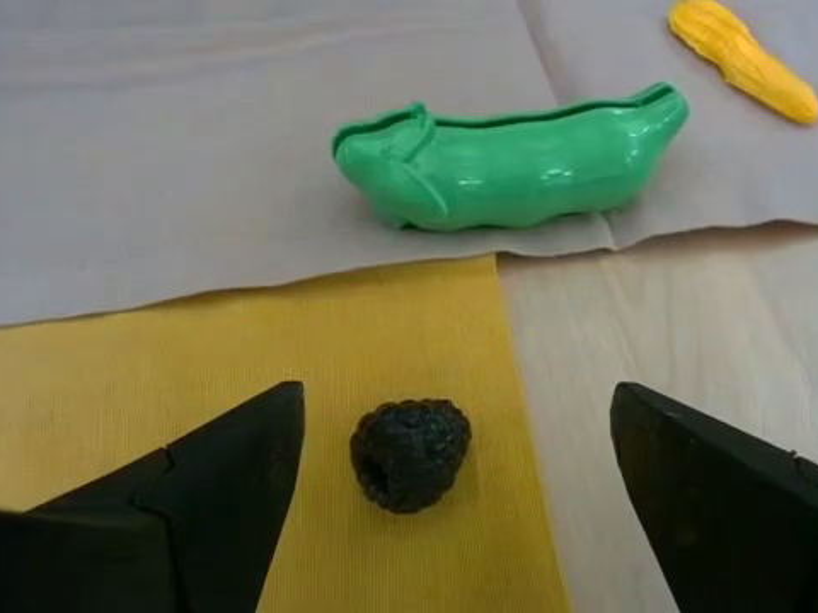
end effector tip to the green pea pod distance ... 7 cm.
end effector tip to the yellow cloth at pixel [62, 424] distance ... 9 cm.
TCP correction for the yellow corn ... 10 cm right, then 7 cm up.
the small dark berry side-to-side offset from the gripper axis ... 1 cm left.
required vertical end effector shift to the small dark berry, wrist frame ... 1 cm down.
